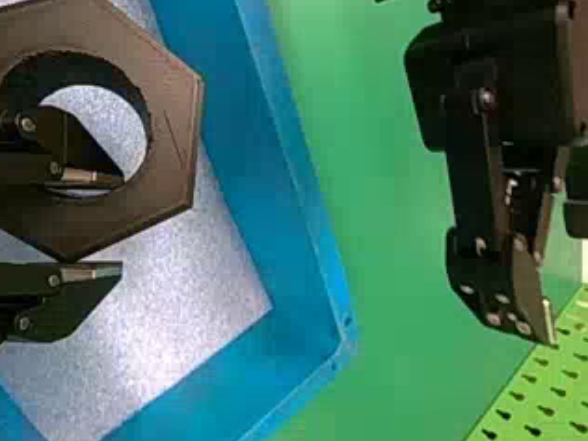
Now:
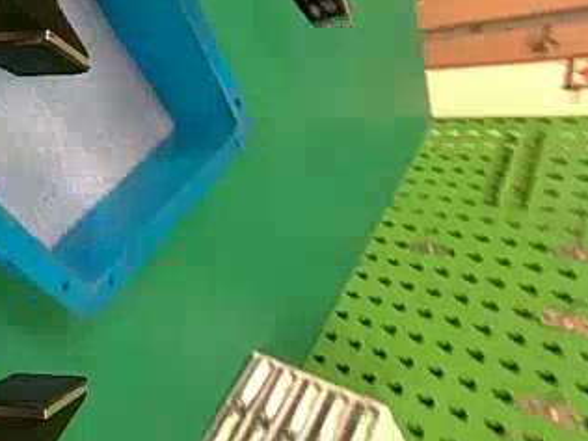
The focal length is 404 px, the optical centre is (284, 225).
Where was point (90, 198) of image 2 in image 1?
[146, 392]
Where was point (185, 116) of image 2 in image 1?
[283, 300]
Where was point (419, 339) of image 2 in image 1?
out of view
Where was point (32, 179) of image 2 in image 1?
[85, 371]
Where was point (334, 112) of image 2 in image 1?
hidden
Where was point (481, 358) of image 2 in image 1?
out of view
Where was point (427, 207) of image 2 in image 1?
[562, 409]
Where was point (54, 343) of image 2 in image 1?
out of view
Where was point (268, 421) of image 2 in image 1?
out of view
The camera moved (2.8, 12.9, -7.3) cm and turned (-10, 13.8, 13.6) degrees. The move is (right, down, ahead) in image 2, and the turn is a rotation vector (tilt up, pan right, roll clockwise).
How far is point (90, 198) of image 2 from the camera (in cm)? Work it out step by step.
Match in image 1: (146, 392)
Lens distortion: small
Without the rotation = (146, 392) rotated by (10, -13.8, -13.6) degrees = (79, 367)
Shift in y = 367 - 198 = 169 px
Pixels from centre = 367 - 225 = 142 px
Depth = (focal length · move down - pixels from centre · move ahead) / shift = (404 · 12.9 - 142 · (-7.3)) / 169 = (5211.6 - (-1036.6)) / 169 = 6248.2 / 169 = 37.0 cm
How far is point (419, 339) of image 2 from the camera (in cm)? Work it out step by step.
Match in image 1: out of view, so can't triangulate
Depth ≈ 72.1 cm
